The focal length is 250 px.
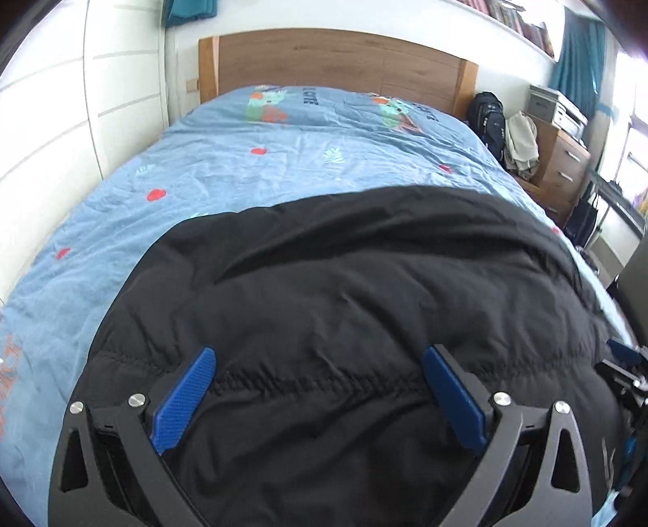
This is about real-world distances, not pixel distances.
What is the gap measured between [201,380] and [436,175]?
67.3cm

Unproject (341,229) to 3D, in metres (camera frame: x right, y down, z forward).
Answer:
(0.012, -0.023, 0.169)

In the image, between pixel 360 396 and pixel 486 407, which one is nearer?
pixel 486 407

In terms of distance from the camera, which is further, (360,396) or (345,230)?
(345,230)

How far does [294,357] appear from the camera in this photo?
4.37 inches

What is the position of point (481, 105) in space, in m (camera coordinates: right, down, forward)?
(0.865, -0.876, 0.981)

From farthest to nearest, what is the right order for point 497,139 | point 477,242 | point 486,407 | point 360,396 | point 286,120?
point 497,139
point 286,120
point 477,242
point 360,396
point 486,407

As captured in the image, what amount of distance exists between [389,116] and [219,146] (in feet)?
2.197

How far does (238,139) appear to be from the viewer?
0.679 metres

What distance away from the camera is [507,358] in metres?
0.101

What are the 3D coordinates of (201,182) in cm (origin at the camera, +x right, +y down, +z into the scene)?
(-25.2, -16.9, 46.0)

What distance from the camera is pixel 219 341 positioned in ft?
0.387

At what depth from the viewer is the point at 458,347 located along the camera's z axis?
0.112m

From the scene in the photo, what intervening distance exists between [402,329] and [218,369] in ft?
0.309

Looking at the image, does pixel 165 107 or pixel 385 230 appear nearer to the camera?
pixel 385 230

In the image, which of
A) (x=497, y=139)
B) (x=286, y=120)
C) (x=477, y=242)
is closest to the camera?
(x=477, y=242)

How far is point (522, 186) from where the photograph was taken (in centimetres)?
107.6

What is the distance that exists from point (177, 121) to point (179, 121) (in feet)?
0.086

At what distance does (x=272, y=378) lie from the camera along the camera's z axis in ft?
0.353

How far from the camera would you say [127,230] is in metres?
0.337

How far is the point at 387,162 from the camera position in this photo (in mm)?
603

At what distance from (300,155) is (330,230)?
48.8 centimetres

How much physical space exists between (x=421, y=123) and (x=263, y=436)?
110.6 centimetres
